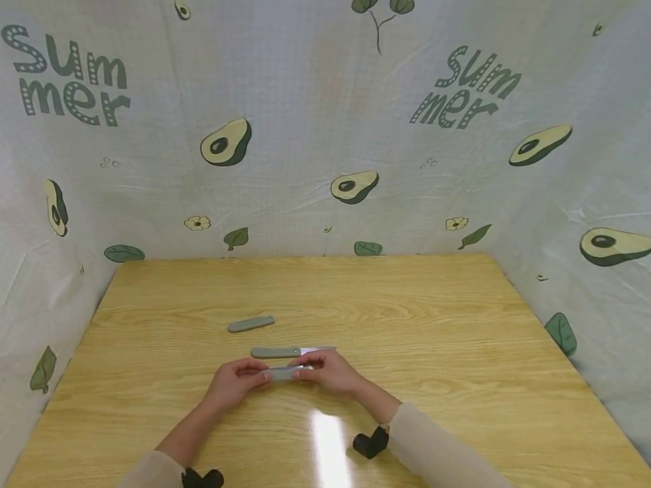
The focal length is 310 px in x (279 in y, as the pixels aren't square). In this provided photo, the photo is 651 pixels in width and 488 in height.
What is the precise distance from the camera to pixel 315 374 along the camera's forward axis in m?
0.522

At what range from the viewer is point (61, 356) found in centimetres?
52.7

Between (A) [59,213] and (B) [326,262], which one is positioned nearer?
(A) [59,213]

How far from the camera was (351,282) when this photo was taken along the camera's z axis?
780mm

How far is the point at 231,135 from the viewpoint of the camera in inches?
20.92

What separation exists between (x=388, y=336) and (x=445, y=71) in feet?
1.806

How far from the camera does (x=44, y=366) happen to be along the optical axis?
0.480m

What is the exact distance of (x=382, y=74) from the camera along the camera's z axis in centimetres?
48.4

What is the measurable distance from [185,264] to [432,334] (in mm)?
622

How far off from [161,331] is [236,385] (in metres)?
0.248

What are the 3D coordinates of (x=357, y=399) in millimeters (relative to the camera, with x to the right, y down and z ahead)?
(50, 272, 493)

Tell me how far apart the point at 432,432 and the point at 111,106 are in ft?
2.353

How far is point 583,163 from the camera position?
0.616 m

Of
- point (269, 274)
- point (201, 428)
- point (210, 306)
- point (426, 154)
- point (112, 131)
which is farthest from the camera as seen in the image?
point (269, 274)

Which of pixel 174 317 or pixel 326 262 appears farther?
pixel 326 262

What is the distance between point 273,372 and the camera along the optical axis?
1.752 feet

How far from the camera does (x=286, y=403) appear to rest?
0.555 metres

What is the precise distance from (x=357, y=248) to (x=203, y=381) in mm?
491

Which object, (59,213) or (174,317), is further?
(174,317)

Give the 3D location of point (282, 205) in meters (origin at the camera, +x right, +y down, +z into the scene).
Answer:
(-0.097, -0.093, 0.680)

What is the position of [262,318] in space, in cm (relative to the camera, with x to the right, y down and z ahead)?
(-14.1, 18.5, 68.3)

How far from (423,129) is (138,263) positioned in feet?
2.437

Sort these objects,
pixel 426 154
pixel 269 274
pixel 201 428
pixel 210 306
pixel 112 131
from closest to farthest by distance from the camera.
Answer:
pixel 201 428 < pixel 112 131 < pixel 426 154 < pixel 210 306 < pixel 269 274
